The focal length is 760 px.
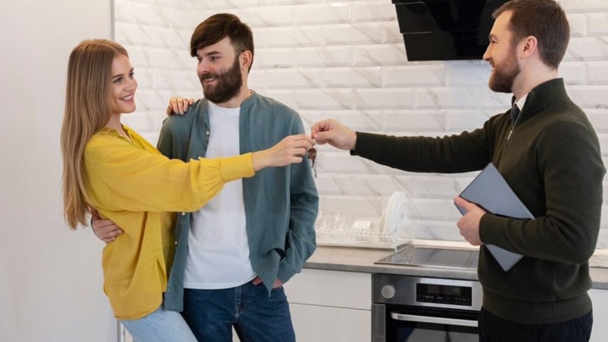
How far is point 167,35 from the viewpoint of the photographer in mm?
3727

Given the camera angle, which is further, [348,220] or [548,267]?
[348,220]

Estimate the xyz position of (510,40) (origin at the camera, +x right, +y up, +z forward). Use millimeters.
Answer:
(575, 364, 2107)

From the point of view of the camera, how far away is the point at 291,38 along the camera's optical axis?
3.72 meters

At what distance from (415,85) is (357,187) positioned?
557mm

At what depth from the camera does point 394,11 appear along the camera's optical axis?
3535 mm

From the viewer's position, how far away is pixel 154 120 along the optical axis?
3.65 meters

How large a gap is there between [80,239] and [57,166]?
333 millimetres

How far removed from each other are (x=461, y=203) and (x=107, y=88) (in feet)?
3.52

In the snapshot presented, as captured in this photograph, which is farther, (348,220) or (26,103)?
(348,220)

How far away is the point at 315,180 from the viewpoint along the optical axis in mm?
3703

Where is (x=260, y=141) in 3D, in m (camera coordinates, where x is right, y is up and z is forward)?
(-0.14, 0.10, 2.41)

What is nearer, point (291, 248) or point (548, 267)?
point (548, 267)

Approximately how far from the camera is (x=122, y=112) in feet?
7.51

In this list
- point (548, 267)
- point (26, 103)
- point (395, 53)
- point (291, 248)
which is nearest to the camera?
point (548, 267)

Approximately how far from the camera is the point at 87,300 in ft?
10.6

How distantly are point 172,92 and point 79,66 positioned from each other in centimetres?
158

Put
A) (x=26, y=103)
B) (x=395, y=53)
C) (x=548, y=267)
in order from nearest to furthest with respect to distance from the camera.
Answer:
(x=548, y=267)
(x=26, y=103)
(x=395, y=53)

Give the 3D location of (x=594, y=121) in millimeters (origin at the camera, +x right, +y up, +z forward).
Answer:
(1259, 213, 3285)

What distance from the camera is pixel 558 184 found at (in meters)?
1.90

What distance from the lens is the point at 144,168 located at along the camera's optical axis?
6.97 ft

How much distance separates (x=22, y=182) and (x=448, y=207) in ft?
6.11

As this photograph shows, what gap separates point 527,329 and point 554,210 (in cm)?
36
